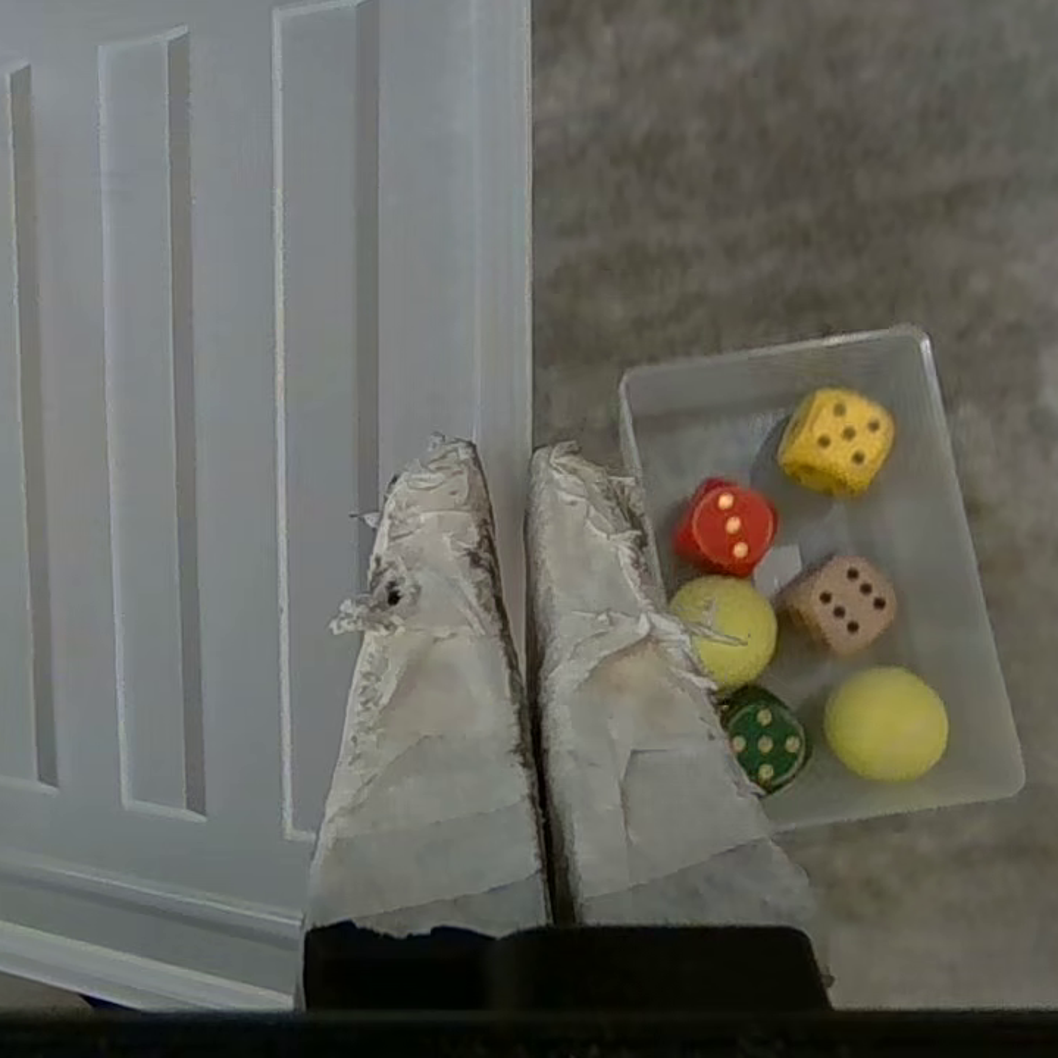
<question>Working up from the photo's lower edge, would the brown die at (842, 606) be met later than the yellow die at (835, 441)?
A) no
B) yes</question>
<answer>A) no</answer>
<question>Which vertical edge of the picture, right or left, is nearest to the brown die at (842, 606)?
A) left
B) right</question>
<answer>B) right</answer>
<question>Scanning the photo from its left edge to its right, does the centre come after or before the green die at (767, 739)?
A) after
B) before</question>
<answer>B) before</answer>
<question>From which side should air be blown at the green die at (767, 739) to move it away from the photo's middle, left or right?
A) left
B) right</question>
<answer>A) left</answer>
